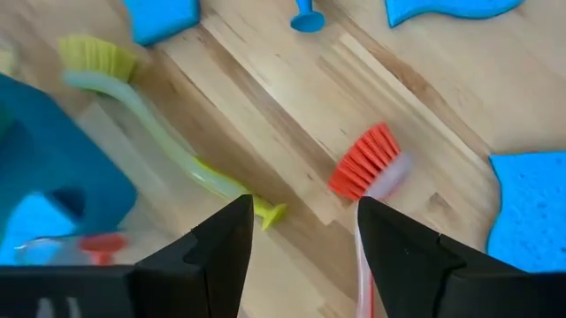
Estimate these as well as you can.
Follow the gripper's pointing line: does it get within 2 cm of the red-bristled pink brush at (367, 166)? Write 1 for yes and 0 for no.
0

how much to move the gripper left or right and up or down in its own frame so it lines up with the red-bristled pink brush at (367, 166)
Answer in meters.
You'd move 0.053 m right and 0.024 m down.

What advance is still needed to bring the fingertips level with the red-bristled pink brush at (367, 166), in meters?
It's 0.110 m.

